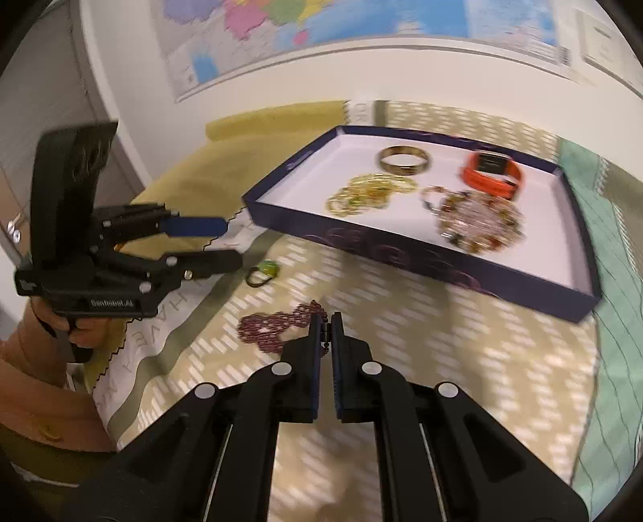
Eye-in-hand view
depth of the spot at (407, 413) About 5.2 centimetres from the camera.
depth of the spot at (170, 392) About 12.7 centimetres from the camera.
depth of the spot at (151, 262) About 11.8 centimetres from the camera.
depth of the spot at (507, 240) About 14.3 centimetres from the camera.
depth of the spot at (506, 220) About 15.2 centimetres from the camera.
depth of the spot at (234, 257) About 16.0 centimetres from the camera.
